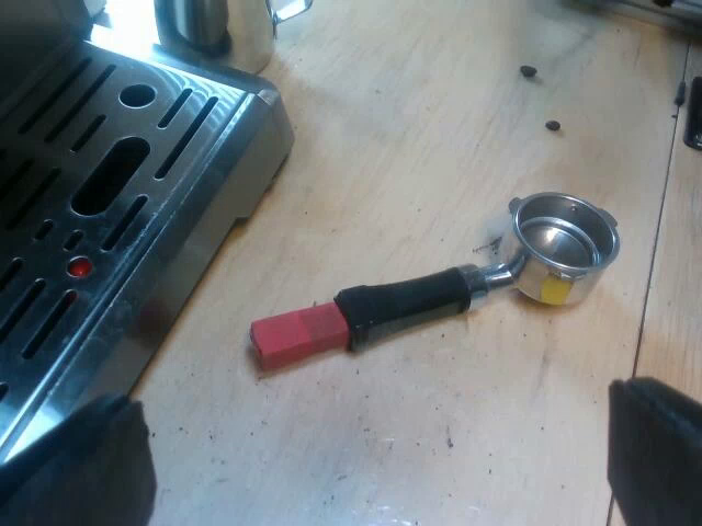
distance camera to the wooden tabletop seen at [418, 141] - 45 centimeters
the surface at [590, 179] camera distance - 44 centimeters
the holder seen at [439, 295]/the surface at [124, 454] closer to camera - The surface at [124, 454]
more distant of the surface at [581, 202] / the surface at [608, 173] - The surface at [608, 173]
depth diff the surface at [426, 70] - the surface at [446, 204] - 7 centimeters
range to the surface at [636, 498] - 11 centimeters
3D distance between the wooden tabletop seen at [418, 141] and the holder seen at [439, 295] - 14 centimeters
